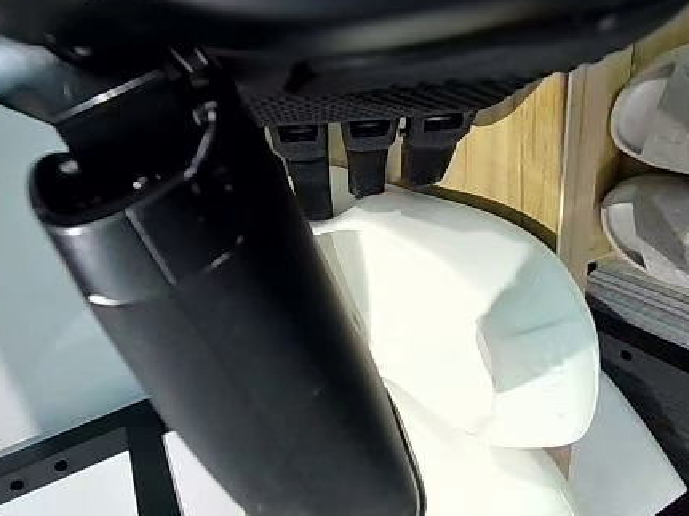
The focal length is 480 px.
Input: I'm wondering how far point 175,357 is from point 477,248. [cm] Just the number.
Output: 11.4
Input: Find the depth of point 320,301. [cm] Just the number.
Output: 6.9
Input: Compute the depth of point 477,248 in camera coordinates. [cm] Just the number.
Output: 15.4
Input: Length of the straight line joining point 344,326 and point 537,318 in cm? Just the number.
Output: 9.8
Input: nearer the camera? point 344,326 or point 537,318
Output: point 344,326
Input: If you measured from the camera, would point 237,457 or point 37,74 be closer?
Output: point 37,74
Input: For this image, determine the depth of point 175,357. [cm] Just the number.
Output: 6.1
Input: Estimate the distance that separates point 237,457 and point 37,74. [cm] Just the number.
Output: 5.7
